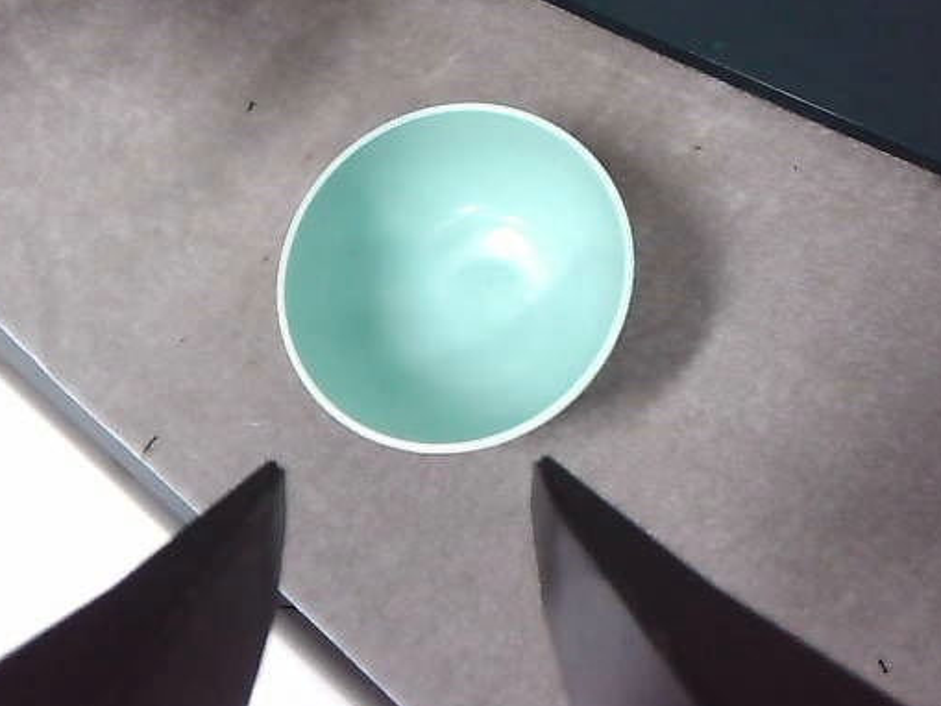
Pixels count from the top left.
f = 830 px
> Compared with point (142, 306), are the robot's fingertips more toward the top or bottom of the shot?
Bottom.
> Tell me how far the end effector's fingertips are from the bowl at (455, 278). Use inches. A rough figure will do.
8 in.
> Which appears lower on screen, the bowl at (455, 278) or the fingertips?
The fingertips.
